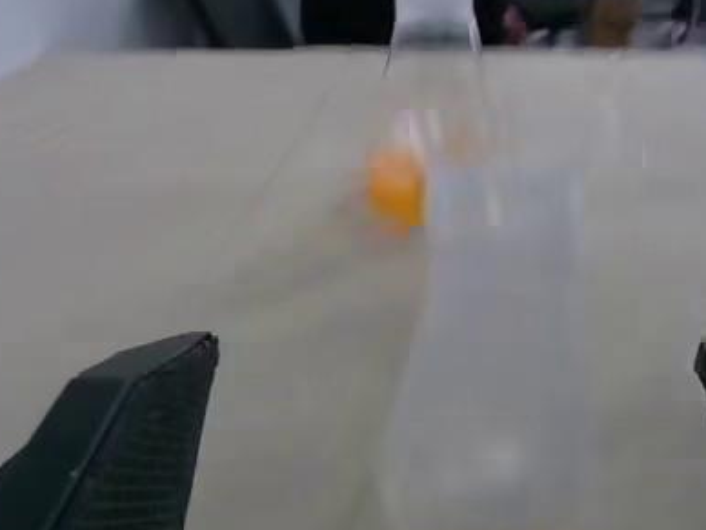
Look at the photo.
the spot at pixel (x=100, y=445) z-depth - 66mm.
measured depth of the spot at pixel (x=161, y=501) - 79mm.
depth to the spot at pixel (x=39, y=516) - 59mm.
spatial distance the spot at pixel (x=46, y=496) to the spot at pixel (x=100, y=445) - 7mm.
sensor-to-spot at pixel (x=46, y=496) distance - 61mm.
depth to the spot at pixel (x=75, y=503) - 61mm.
